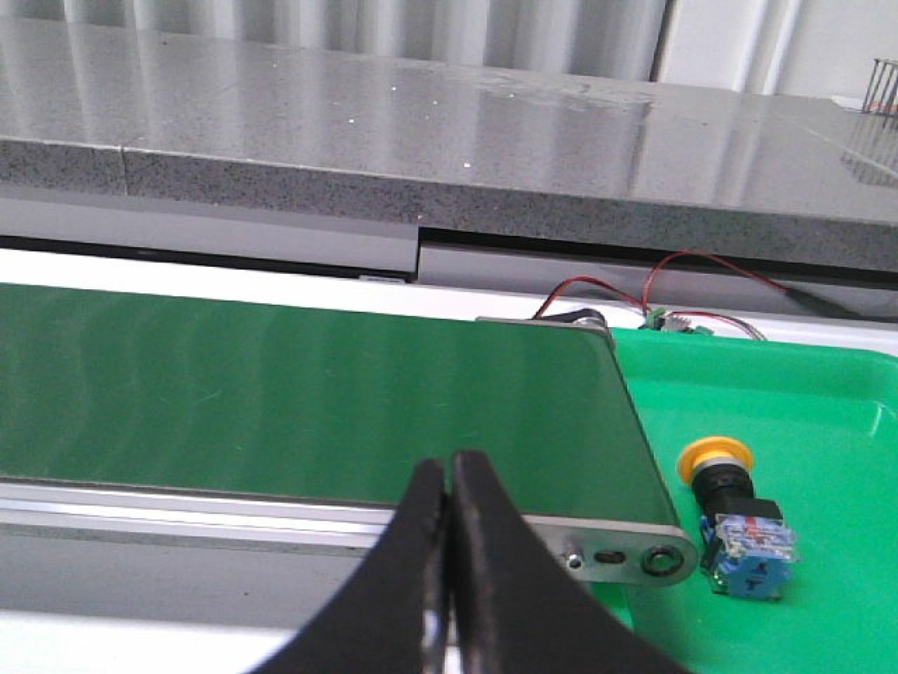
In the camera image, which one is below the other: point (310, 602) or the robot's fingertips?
Point (310, 602).
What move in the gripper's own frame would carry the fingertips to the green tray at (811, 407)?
234 mm to the right, 138 mm down, 297 mm forward.
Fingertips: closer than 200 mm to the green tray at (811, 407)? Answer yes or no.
No.
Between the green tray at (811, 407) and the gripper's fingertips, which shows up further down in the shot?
The gripper's fingertips.
